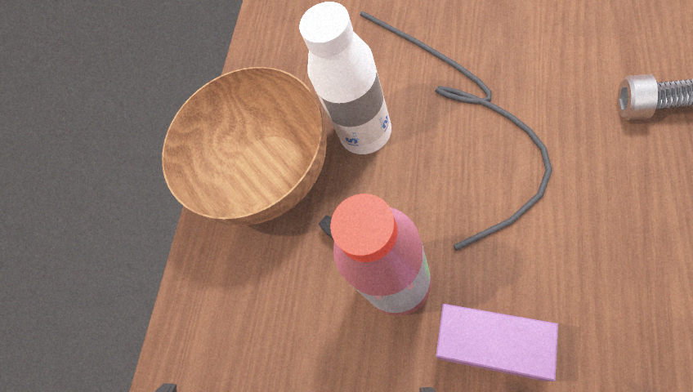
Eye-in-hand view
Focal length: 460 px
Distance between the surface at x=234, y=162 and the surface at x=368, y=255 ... 222 mm
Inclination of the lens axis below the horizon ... 64 degrees
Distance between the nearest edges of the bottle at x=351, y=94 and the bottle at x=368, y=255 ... 84 mm
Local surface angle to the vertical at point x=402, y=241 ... 23 degrees
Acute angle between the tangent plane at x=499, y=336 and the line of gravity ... 90 degrees
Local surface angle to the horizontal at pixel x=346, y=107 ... 90 degrees
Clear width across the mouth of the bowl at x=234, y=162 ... 123 mm
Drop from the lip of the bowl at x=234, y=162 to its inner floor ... 55 mm
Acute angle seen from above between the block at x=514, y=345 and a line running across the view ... 12 degrees
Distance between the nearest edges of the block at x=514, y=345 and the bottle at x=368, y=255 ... 15 mm
